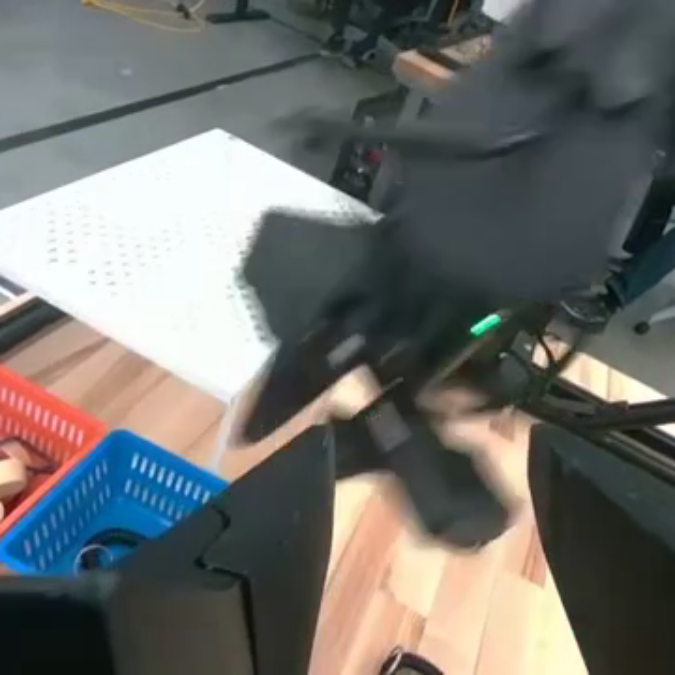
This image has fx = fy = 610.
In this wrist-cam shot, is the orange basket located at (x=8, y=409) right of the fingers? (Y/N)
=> N
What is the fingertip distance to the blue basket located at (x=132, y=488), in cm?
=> 38.8 cm
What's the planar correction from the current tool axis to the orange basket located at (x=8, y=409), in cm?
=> 28.0 cm left, then 13.6 cm down
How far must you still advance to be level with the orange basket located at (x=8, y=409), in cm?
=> 29.1 cm
